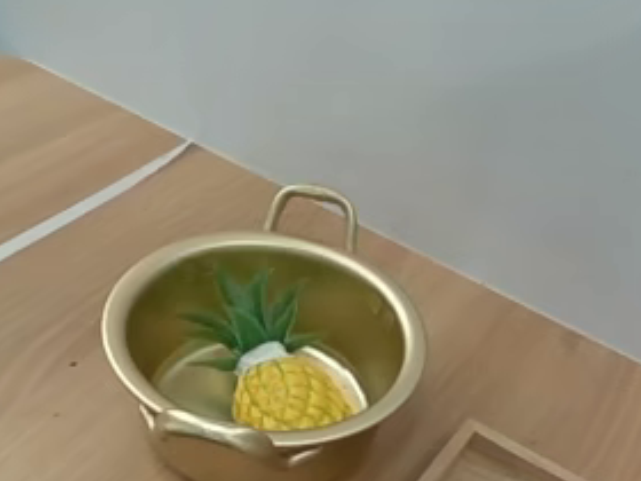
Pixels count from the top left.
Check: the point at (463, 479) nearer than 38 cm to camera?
no
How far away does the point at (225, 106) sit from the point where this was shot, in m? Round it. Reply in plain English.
The z-distance from the camera to the point at (225, 106) is 0.70 m.
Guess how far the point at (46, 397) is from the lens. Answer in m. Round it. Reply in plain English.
The point at (46, 397) has a depth from the camera of 0.51 m.
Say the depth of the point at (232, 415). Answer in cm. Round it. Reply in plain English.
The range from the camera to the point at (232, 415) is 49 cm.
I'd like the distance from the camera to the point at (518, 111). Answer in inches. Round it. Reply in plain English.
The estimated depth of the point at (518, 111) from the camera is 22 in.
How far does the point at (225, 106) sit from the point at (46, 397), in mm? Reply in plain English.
The point at (225, 106) lies at a distance from the point at (46, 397) of about 284 mm.
